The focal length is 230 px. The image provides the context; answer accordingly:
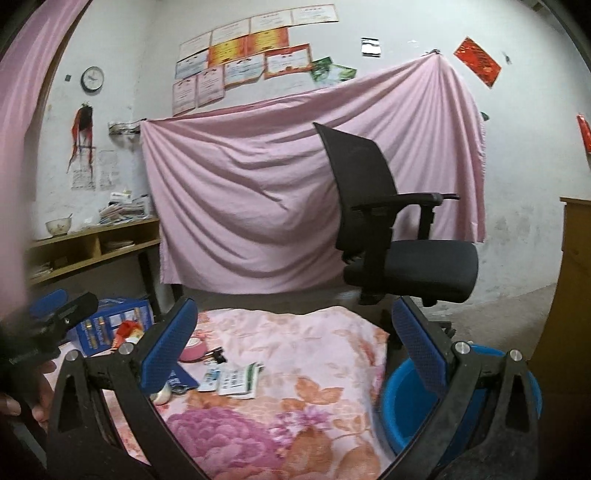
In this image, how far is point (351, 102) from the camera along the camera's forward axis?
0.95m

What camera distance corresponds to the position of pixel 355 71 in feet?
3.10

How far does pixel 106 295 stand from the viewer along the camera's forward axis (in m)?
1.05

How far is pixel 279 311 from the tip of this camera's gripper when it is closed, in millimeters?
1162

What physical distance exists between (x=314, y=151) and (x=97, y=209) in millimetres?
1341

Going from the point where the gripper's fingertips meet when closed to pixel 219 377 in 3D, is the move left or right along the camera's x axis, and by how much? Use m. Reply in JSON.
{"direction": "left", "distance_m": 0.097}

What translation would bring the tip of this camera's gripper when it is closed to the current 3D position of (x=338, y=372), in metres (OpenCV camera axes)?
(0.056, 0.131, 0.109)

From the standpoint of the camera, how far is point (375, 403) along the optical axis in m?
0.23

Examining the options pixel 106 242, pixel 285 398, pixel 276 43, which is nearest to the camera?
pixel 285 398

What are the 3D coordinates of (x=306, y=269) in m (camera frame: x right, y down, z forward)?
(0.076, 0.168, 1.111)

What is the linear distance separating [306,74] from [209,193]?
83.5 centimetres

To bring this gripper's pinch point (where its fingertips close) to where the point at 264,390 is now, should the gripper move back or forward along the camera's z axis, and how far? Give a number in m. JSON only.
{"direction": "forward", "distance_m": 0.097}

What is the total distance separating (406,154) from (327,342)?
1.00 meters

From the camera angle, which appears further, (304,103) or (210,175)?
(210,175)

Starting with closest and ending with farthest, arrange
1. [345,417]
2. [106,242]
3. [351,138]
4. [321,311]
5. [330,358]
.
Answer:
1. [345,417]
2. [330,358]
3. [321,311]
4. [351,138]
5. [106,242]

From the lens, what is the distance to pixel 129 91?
3.774 feet

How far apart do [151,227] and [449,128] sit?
5.772 ft

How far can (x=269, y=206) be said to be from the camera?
109.5cm

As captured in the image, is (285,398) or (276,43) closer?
(285,398)

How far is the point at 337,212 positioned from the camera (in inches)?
40.91

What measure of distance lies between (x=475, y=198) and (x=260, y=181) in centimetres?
107.0

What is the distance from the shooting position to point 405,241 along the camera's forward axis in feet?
2.94

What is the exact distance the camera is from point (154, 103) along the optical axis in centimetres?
120.8

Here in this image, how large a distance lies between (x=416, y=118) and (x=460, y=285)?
87.7 centimetres

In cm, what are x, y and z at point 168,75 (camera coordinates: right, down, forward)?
(-88.2, -115.2, 115.5)

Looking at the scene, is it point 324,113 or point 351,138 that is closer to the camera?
point 351,138

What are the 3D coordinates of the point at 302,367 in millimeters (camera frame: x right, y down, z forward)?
(14, 171, 259)
